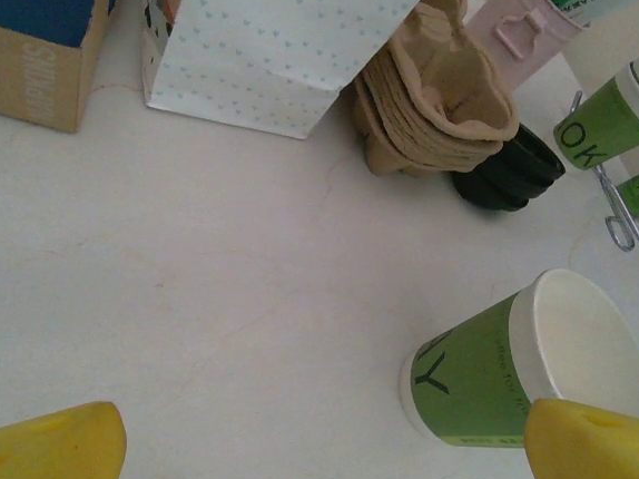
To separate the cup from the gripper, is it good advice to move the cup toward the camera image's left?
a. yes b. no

b

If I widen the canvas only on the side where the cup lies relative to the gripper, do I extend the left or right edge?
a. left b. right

b

